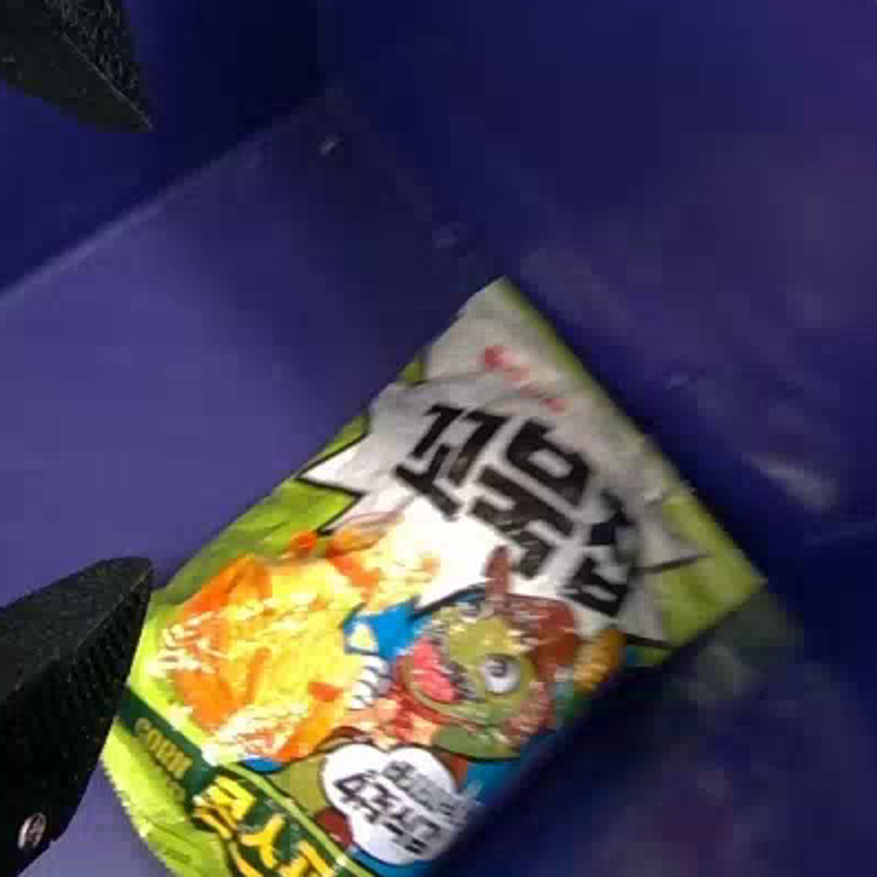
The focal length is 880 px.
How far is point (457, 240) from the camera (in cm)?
41.1
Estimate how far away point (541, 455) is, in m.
0.339
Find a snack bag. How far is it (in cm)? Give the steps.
Pixel: (441, 587)
Edges: (268, 494), (515, 780)
Apparent size = √((515 − 268)² + (780 − 494)²) = 378 px
Actual size ≈ 14.3 cm
Distance from the camera = focal length × actual size / apparent size = 880 × 14.3 / 378 = 33.3 cm
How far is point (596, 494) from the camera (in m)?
0.339
